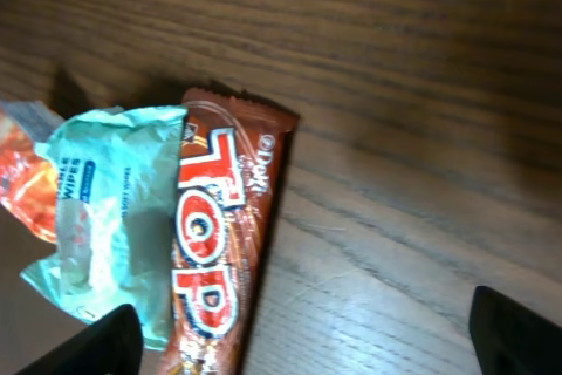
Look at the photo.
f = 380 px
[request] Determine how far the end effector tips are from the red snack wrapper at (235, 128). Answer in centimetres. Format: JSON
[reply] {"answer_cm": 8.8}
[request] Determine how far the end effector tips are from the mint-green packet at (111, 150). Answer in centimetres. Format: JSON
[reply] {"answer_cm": 11.2}
